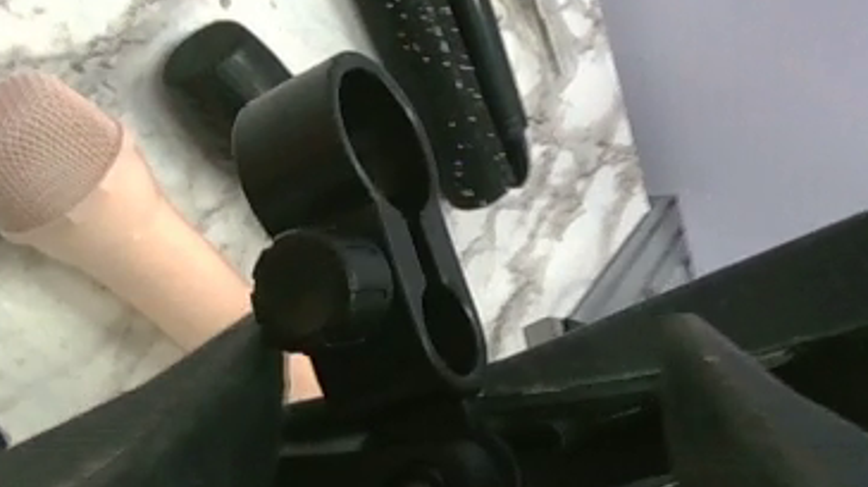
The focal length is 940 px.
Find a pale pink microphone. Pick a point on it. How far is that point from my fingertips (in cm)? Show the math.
Where the fingertips would meet: pixel (473, 333), depth ≈ 14.9 cm
Pale pink microphone: pixel (56, 168), depth ≈ 27.2 cm
Forward = object depth - fingertip depth = 27.2 - 14.9 = 12.3 cm
Right of the fingertips ≈ -12.8 cm
Down from the fingertips ≈ -3.2 cm
Straight-line distance = √(forward² + right² + down²) = √(12.3² + (-12.8)² + (-3.2)²) = 18.0 cm
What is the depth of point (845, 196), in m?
0.741
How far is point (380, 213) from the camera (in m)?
0.136
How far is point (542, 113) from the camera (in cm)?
62.9
